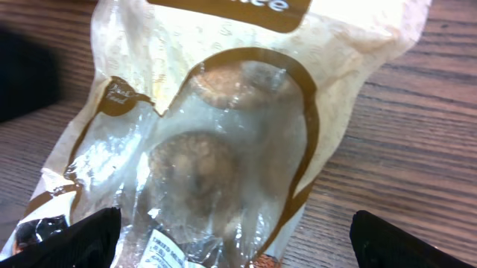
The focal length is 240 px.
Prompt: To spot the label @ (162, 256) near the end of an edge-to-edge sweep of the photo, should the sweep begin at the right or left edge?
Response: right

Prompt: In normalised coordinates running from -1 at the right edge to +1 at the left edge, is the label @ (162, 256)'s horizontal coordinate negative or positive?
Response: positive

